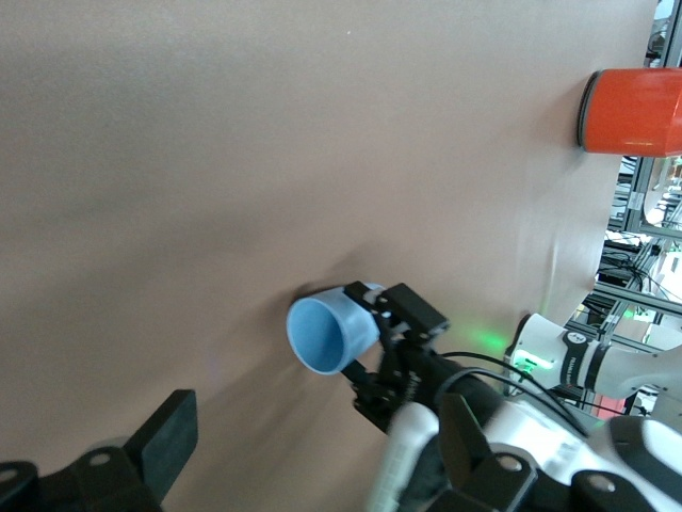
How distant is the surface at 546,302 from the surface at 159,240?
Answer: Roughly 42.7 in.
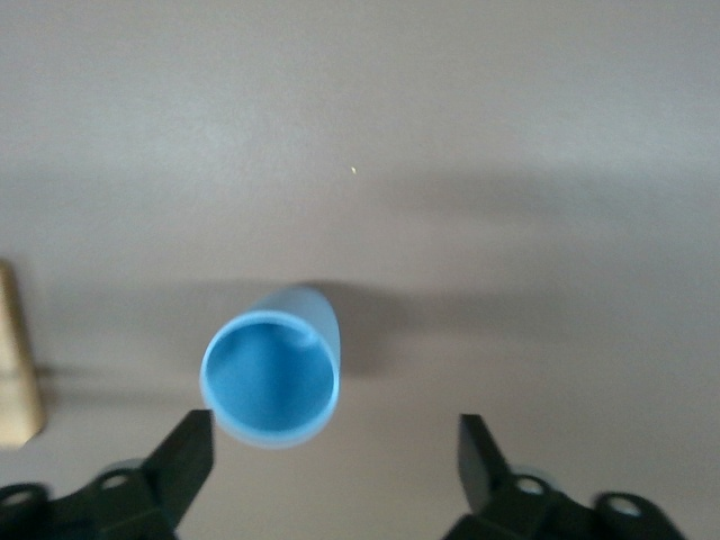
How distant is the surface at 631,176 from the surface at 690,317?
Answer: Roughly 5.0 in.
